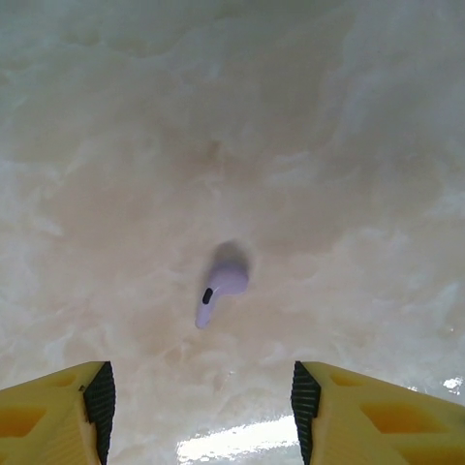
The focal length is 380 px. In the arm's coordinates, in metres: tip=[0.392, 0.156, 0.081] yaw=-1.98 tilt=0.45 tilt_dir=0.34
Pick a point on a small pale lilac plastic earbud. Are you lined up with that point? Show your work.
Small pale lilac plastic earbud: at (221, 285)
Where the gripper would land: (254, 300)
Offset right in the picture: about -0.014 m
Offset up in the picture: about 0.006 m
Picture right, in the arm's axes = (cos(yaw), sin(yaw)) = (cos(-1.98), sin(-1.98)) = (-0.398, -0.917)
Picture up, in the arm's axes = (-sin(yaw), cos(yaw)) = (0.917, -0.398)
Move = offset right * picture right + offset up * picture up = -0.014 * (-0.398, -0.917) + 0.006 * (0.917, -0.398) = (0.011, 0.010) m
New position = tip + move = (0.392, 0.156) + (0.011, 0.010) = (0.403, 0.166) m
Length of the move = sqrt(0.011^2 + 0.010^2) = 0.015 m
Lined up (within 0.02 m)? 0.015 < 0.02, so yes
